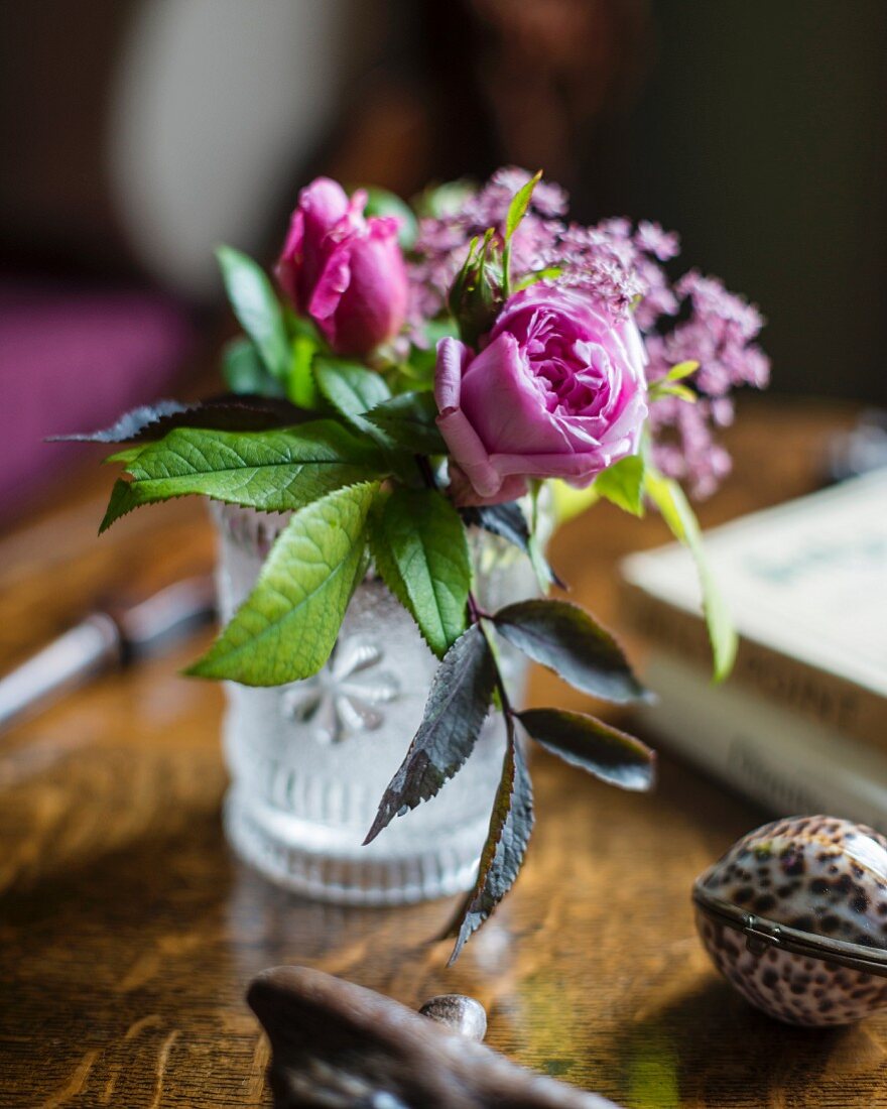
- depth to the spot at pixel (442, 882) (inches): 18.0
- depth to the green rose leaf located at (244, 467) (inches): 14.8
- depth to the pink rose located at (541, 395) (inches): 14.2
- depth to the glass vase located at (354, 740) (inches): 17.4
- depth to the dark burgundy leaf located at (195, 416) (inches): 15.6
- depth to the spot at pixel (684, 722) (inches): 20.5
